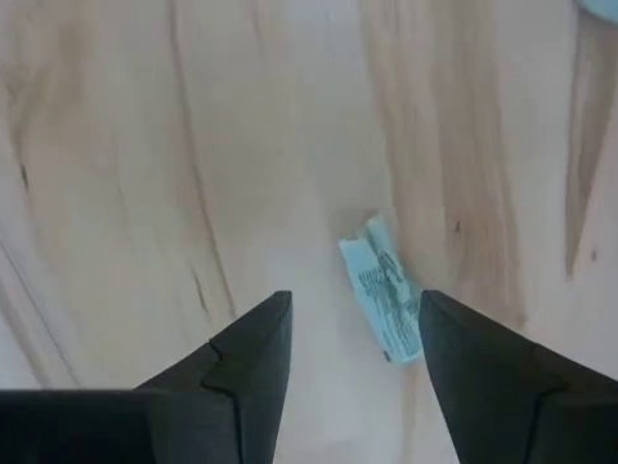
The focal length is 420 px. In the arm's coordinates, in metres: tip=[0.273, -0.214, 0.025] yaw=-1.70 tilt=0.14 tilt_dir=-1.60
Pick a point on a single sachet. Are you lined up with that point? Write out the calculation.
Single sachet: pixel (380, 303)
Where the gripper would land: (332, 253)
Error right in the picture: about 0.015 m
Error up in the picture: about -0.017 m
Picture right, in the arm's axes = (cos(yaw), sin(yaw)) = (cos(-1.70), sin(-1.70)) = (-0.129, -0.992)
Picture up, in the arm's axes = (-sin(yaw), cos(yaw)) = (0.992, -0.129)
Move = error right * picture right + error up * picture up = 0.015 * (-0.129, -0.992) + (-0.017) * (0.992, -0.129) = (-0.019, -0.013) m
Target = tip + move = (0.273, -0.214) + (-0.019, -0.013) = (0.254, -0.227) m
Length of the move = sqrt((-0.019)^2 + (-0.013)^2) = 0.023 m
Lined up (within 0.02 m)? 0.023 >= 0.02, so no
